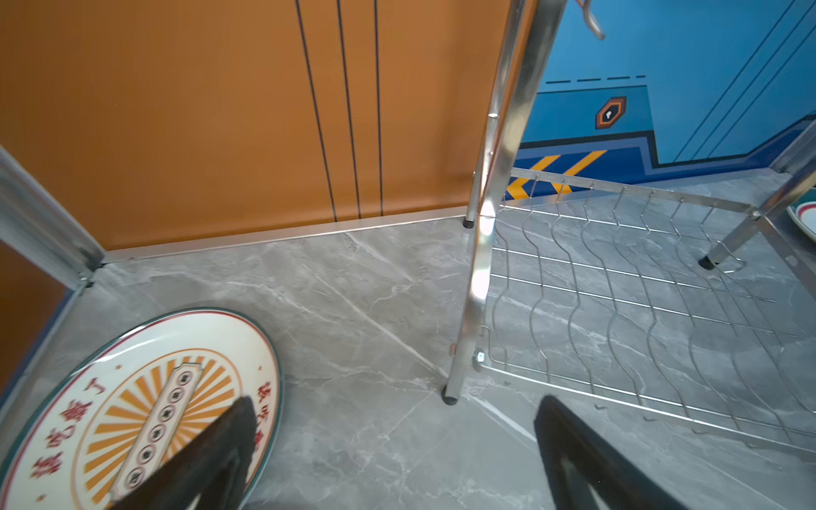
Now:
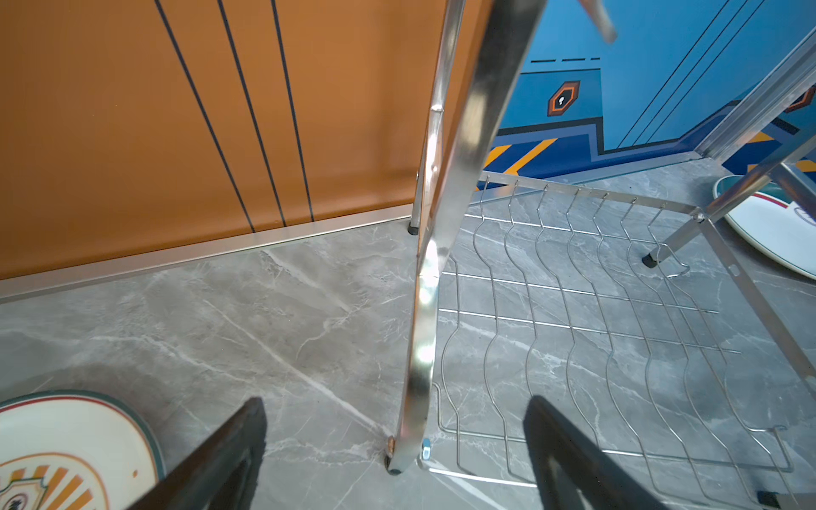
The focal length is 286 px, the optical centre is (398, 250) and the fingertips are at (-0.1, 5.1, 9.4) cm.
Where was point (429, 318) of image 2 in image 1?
[485, 253]
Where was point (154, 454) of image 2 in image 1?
[275, 357]
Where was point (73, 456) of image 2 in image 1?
[219, 353]
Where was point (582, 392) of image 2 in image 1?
[628, 368]
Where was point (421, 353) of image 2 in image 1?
[476, 277]
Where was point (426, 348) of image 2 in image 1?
[481, 272]
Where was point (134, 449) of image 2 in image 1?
[260, 353]
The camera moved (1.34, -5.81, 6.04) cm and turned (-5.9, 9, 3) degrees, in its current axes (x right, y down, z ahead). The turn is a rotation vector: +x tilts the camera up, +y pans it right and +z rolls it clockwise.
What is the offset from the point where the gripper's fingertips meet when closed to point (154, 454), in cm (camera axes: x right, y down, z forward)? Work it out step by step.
Same point in image 1: (275, 357)
Lens distortion: small
Without the rotation = (275, 357) rotated by (5.9, -9, -3) degrees = (229, 340)
Shift in y = 340 − 454 = -114 px
Pixels from centre = 340 − 250 = 90 px
Depth = (focal length × move down − pixels from centre × move ahead) / shift = (286 × (-5.81) − 90 × 6.04) / (-114) = (-1661.66 − 543.6) / (-114) = -2205.26 / (-114) = 19.3 cm
Right of the camera ≈ -16.4 cm
Down from the camera ≈ 12.9 cm
From the fingertips = (right, down, depth) − fingertips = (-16.4, 12.9, 19.3) − (-0.1, 5.1, 9.4) = (-16.3, 7.8, 9.9) cm
Would the fingertips close on that exact spot? no
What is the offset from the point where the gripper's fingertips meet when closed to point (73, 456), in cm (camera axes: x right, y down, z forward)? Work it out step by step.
Same point in image 1: (219, 353)
Lens distortion: small
Without the rotation = (219, 353) rotated by (5.9, -9, -3) degrees = (163, 342)
Shift in y = 342 − 456 = -114 px
Pixels from centre = 342 − 250 = 92 px
Depth = (focal length × move down − pixels from centre × move ahead) / shift = (286 × (-5.81) − 92 × 6.04) / (-114) = (-1661.66 − 555.68) / (-114) = -2217.34 / (-114) = 19.5 cm
Right of the camera ≈ -22.1 cm
Down from the camera ≈ 13.2 cm
From the fingertips = (right, down, depth) − fingertips = (-22.1, 13.2, 19.5) − (-0.1, 5.1, 9.4) = (-22.0, 8.1, 10.1) cm
Would the fingertips close on that exact spot? no
